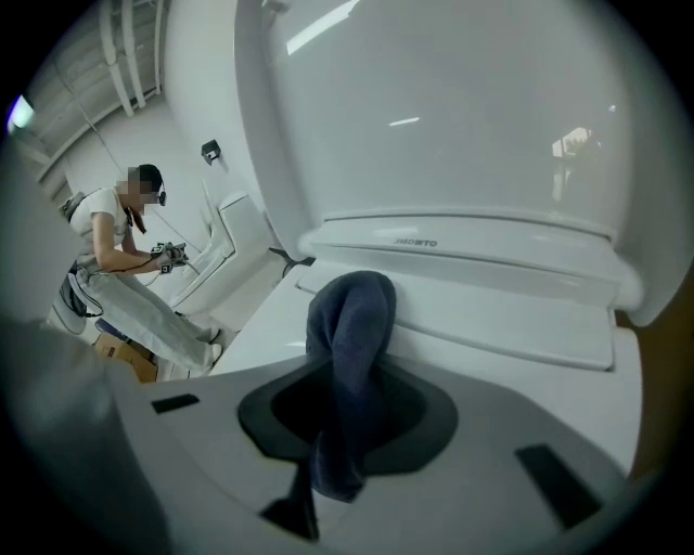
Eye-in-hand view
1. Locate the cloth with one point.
x=348, y=325
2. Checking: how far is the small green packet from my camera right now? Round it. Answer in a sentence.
This photo doesn't show any small green packet.
